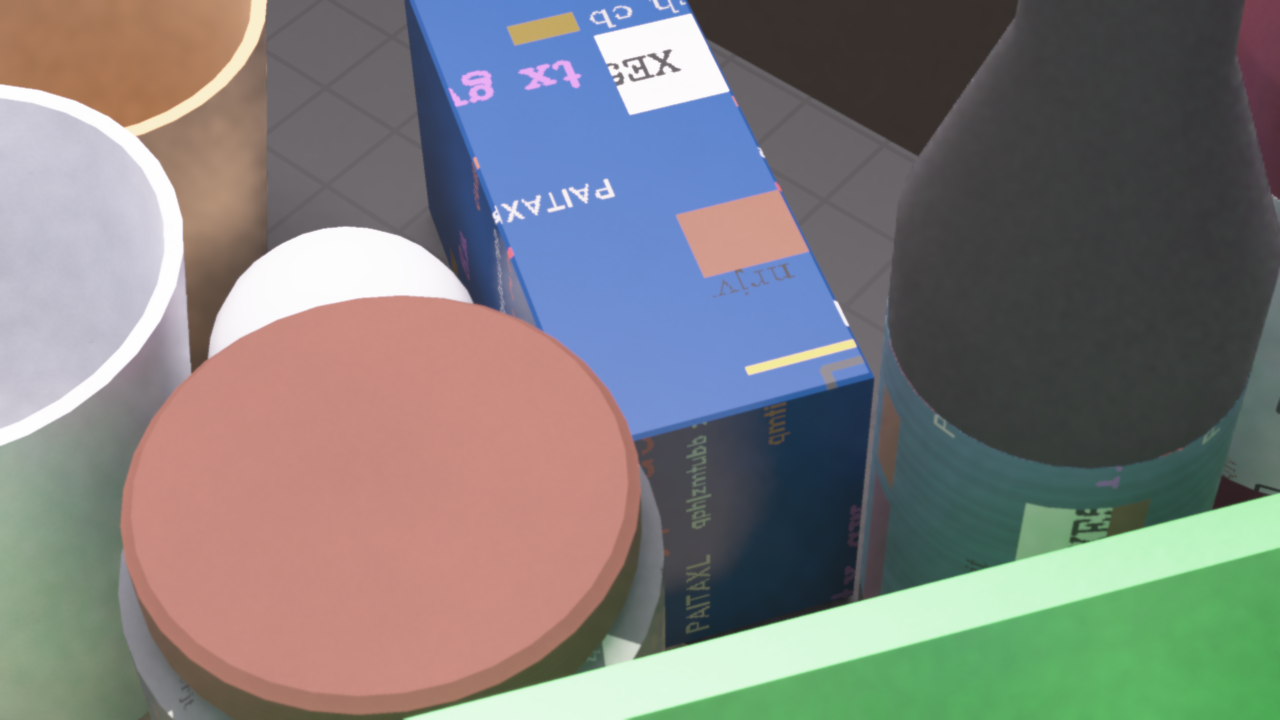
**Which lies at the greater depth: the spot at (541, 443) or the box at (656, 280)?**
the box at (656, 280)

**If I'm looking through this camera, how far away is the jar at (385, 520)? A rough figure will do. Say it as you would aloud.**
thirty-eight centimetres

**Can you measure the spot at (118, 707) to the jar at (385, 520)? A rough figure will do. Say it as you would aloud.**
twelve centimetres

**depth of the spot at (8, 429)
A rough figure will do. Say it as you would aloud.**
thirty-nine centimetres

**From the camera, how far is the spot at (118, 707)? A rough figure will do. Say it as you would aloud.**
forty-seven centimetres

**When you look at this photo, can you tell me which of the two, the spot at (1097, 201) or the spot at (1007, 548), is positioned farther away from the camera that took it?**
the spot at (1007, 548)

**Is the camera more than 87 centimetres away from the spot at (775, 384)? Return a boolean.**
false

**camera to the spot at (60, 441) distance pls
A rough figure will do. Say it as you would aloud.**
forty centimetres

